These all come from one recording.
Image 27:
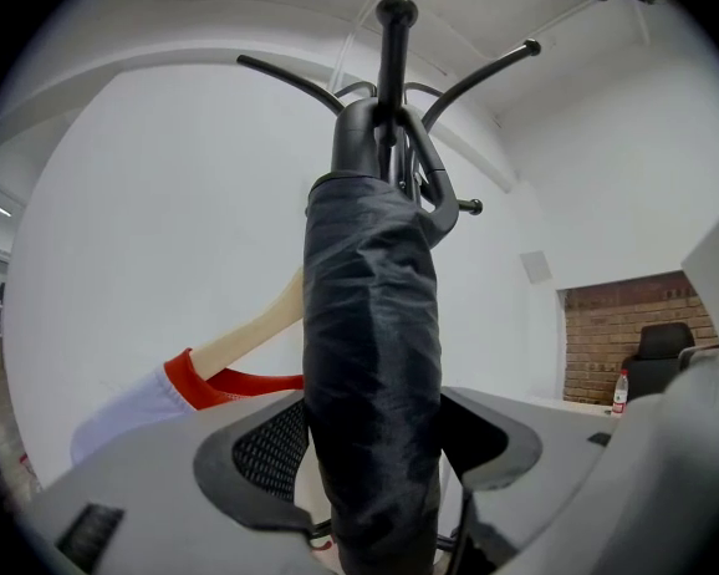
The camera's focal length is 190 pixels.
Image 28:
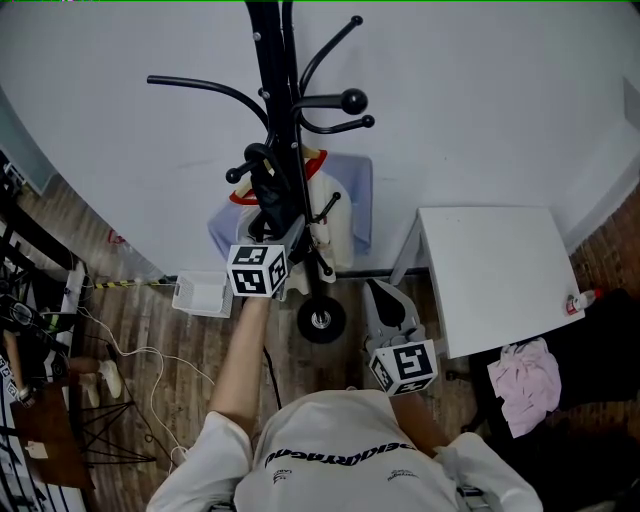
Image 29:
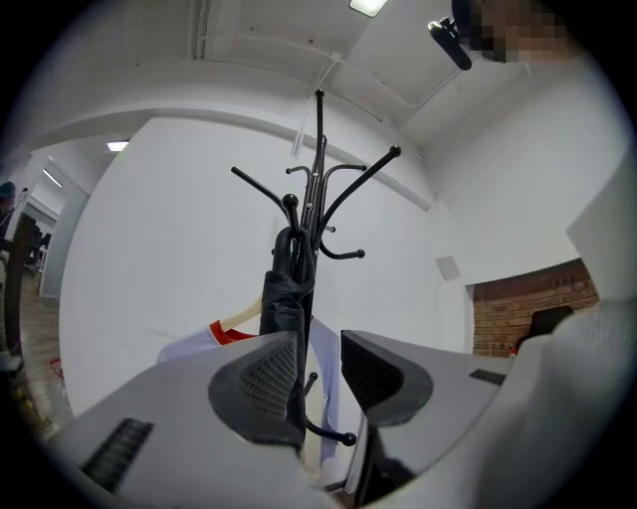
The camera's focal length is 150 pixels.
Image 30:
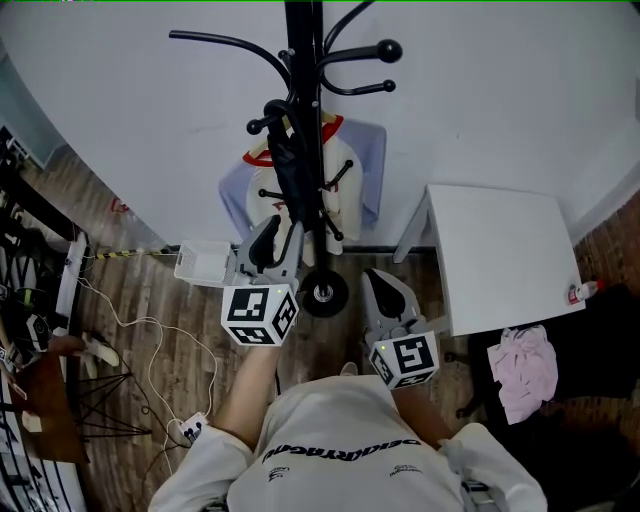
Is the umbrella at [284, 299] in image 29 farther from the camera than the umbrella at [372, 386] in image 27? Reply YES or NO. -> YES
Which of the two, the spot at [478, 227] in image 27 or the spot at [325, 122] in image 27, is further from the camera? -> the spot at [478, 227] in image 27
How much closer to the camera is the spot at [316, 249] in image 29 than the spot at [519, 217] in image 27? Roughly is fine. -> 74 centimeters
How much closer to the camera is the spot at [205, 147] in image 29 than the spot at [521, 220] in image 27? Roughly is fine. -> 43 centimeters
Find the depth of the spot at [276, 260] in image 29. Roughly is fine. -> around 22 centimeters
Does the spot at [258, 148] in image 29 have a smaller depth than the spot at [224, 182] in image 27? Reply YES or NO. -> NO
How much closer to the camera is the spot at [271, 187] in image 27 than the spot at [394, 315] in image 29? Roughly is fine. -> 33 centimeters
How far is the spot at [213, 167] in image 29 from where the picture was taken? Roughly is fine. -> around 58 centimeters
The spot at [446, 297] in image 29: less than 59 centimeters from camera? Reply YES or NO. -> NO
